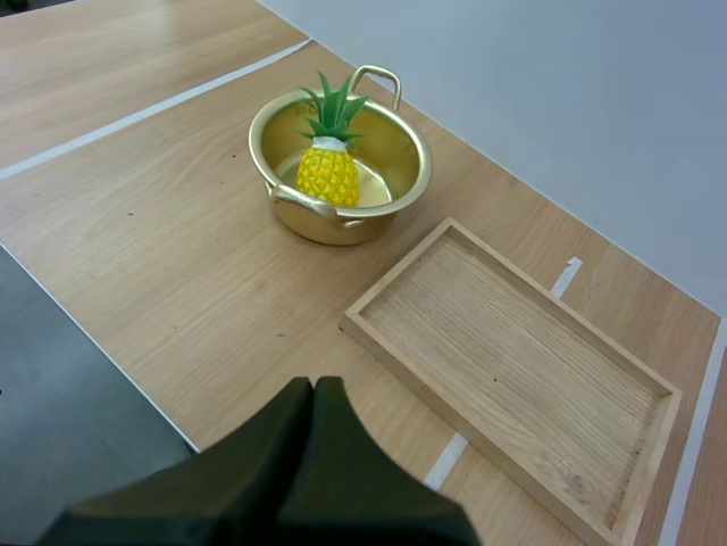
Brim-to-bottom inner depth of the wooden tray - 16 millimeters
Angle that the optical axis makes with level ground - 54°
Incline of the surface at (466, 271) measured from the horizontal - 1°
